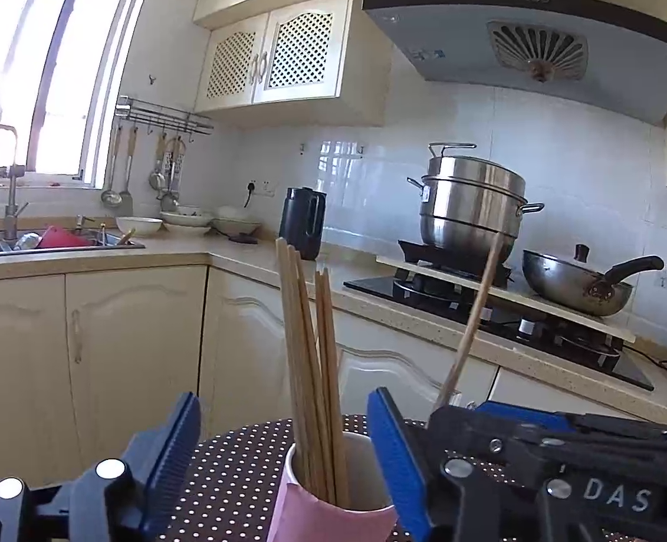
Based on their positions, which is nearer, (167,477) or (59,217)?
(167,477)

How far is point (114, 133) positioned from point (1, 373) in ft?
3.41

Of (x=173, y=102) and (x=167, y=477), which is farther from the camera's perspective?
(x=173, y=102)

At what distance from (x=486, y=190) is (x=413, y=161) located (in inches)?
21.10

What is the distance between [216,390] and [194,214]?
76.1 centimetres

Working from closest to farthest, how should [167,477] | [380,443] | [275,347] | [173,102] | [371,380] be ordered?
[167,477] < [380,443] < [371,380] < [275,347] < [173,102]

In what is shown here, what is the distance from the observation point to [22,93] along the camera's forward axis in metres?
0.88

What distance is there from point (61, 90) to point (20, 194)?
0.47 m

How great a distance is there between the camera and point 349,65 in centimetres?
108.2

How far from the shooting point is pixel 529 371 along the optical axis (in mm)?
599

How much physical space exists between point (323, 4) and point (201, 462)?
4.658ft

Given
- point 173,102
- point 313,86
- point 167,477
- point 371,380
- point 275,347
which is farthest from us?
point 173,102

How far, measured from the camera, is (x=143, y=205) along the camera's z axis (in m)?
1.39

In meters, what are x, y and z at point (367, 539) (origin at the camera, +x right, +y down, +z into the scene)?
(0.026, 0.157, 0.172)

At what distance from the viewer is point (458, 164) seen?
0.85 meters

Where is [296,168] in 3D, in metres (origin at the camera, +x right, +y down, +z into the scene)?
(-0.156, -0.465, 1.600)

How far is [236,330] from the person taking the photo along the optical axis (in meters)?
1.00

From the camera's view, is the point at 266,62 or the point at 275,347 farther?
the point at 266,62

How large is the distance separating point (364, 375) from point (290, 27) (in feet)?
4.12

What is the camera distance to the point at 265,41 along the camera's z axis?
4.086 ft

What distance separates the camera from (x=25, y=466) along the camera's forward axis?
0.58 m

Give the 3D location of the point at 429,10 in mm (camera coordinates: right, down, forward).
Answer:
(273, -677, 745)

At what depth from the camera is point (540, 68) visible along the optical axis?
2.693 feet
